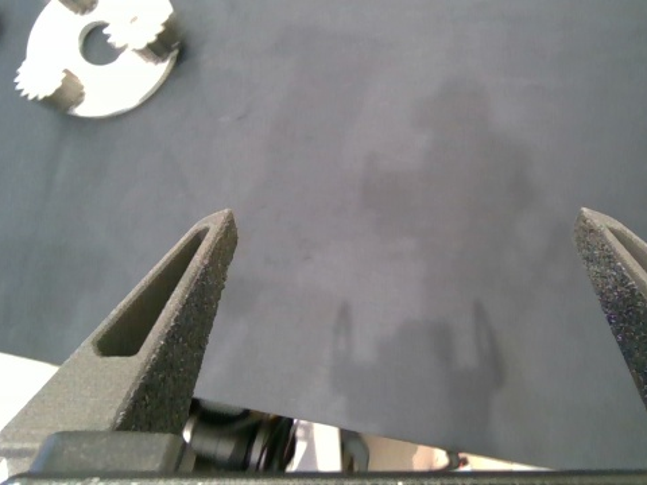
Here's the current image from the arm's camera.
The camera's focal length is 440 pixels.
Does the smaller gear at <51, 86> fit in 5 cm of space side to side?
Yes.
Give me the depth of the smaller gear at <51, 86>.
About 36.2 cm.
